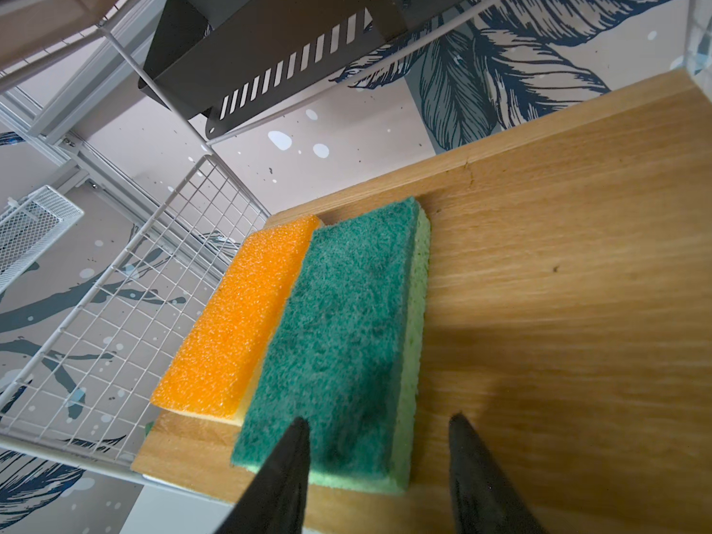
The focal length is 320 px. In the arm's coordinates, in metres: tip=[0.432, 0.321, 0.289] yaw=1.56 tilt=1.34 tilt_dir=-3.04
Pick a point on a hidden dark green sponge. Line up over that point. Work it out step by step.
Hidden dark green sponge: pixel (339, 375)
Where the gripper would land: (382, 436)
Gap right in the picture ≈ -0.017 m
Gap up in the picture ≈ 0.023 m
Picture right, in the arm's axes = (cos(yaw), sin(yaw)) = (cos(1.56), sin(1.56)) = (0.011, 1.000)
Picture up, in the arm's axes = (-sin(yaw), cos(yaw)) = (-1.000, 0.011)
Move = gap right * picture right + gap up * picture up = -0.017 * (0.011, 1.000) + 0.023 * (-1.000, 0.011) = (-0.023, -0.017) m
Goal = tip + move = (0.432, 0.321) + (-0.023, -0.017) = (0.409, 0.304) m
Distance to move = sqrt((-0.023)^2 + (-0.017)^2) = 0.029 m
Lined up already (within 0.02 m)? 0.029 >= 0.02, so no
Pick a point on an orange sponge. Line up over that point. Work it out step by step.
Orange sponge: pixel (208, 383)
Where the gripper would land: (382, 436)
Gap right in the picture ≈ -0.096 m
Gap up in the picture ≈ 0.041 m
Picture right, in the arm's axes = (cos(yaw), sin(yaw)) = (cos(1.56), sin(1.56)) = (0.011, 1.000)
Picture up, in the arm's axes = (-sin(yaw), cos(yaw)) = (-1.000, 0.011)
Move = gap right * picture right + gap up * picture up = -0.096 * (0.011, 1.000) + 0.041 * (-1.000, 0.011) = (-0.042, -0.096) m
Goal = tip + move = (0.432, 0.321) + (-0.042, -0.096) = (0.390, 0.225) m
Distance to move = sqrt((-0.042)^2 + (-0.096)^2) = 0.105 m
Lined up already (within 0.02 m)? 0.105 >= 0.02, so no
